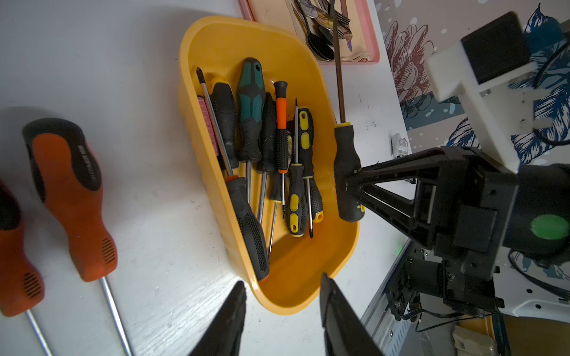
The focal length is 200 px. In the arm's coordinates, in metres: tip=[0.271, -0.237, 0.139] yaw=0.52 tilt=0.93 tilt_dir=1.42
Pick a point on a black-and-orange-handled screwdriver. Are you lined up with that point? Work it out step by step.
Black-and-orange-handled screwdriver: at (66, 172)
Going straight down, the gripper lands at: (199, 254)
Gap right in the image: about -0.092 m
Gap up in the image: about 0.056 m
Image right, in the arm's axes = (cos(yaw), sin(yaw)) = (cos(0.52), sin(0.52)) = (0.868, 0.497)
Image up, in the arm's axes = (-sin(yaw), cos(yaw)) = (-0.497, 0.868)
Move = gap right * image right + gap up * image up = -0.092 * (0.868, 0.497) + 0.056 * (-0.497, 0.868) = (-0.108, 0.003) m
Target = tip + move = (0.271, -0.237) + (-0.108, 0.003) = (0.163, -0.234) m
Distance to move = sqrt((-0.108)^2 + 0.003^2) = 0.108 m
Lined up (within 0.02 m)? 0.108 >= 0.02, so no
